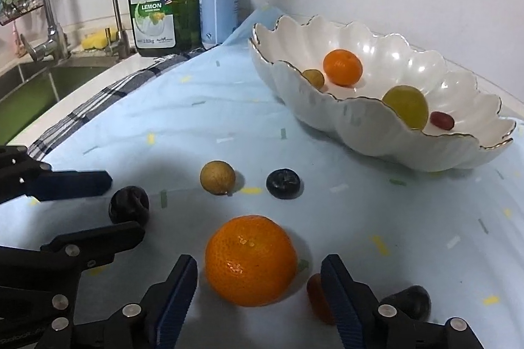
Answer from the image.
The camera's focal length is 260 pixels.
Input: Would the orange at pixel (251,259) make it through a 0.088 m-wide passage? Reply YES or NO.
Output: YES
Input: Depth to the scalloped white bowl, please. (in metres)
Output: 0.146 m
